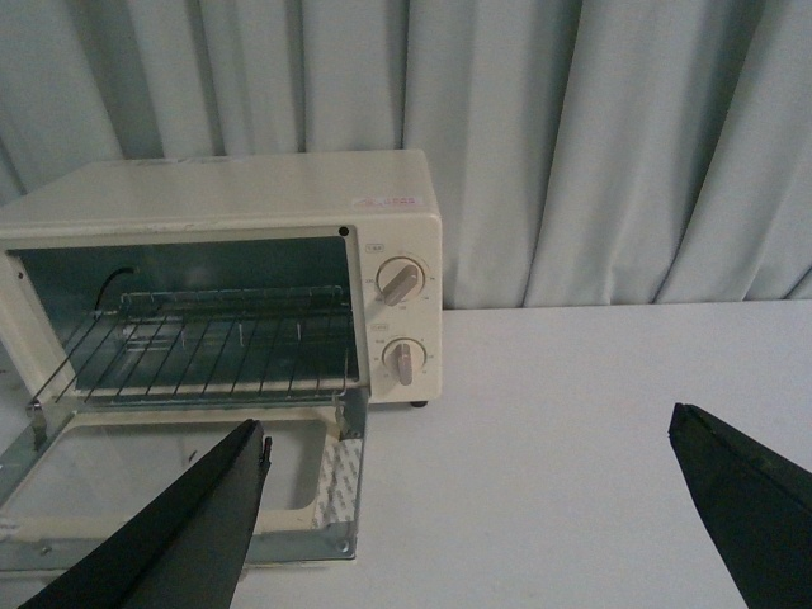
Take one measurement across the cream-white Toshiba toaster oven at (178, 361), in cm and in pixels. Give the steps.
True size ≈ 35.6 cm
Edge pixels: (16, 366), (439, 354)
Size in the image = √((439 - 16)² + (366 - 354)²) = 423 px
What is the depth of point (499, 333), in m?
0.602
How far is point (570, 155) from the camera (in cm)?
52.4
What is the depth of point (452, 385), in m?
0.523
